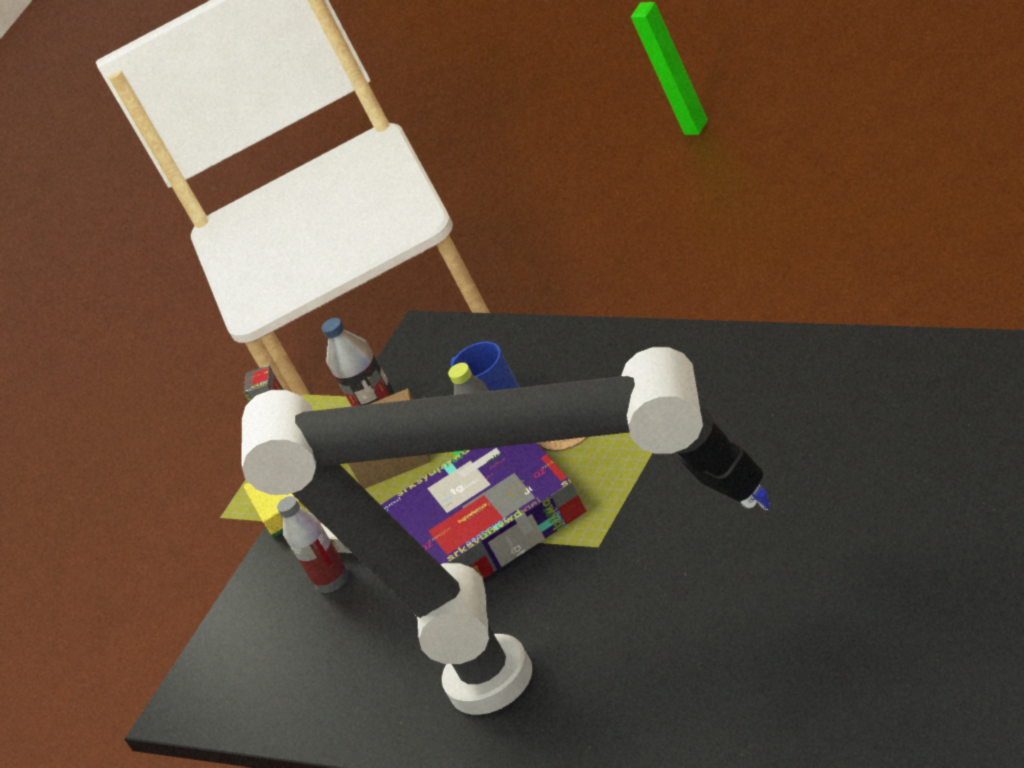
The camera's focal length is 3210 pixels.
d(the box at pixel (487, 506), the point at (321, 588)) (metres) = 0.3
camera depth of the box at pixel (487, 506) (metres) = 4.4
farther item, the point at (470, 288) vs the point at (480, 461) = point at (470, 288)
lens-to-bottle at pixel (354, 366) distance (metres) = 4.7
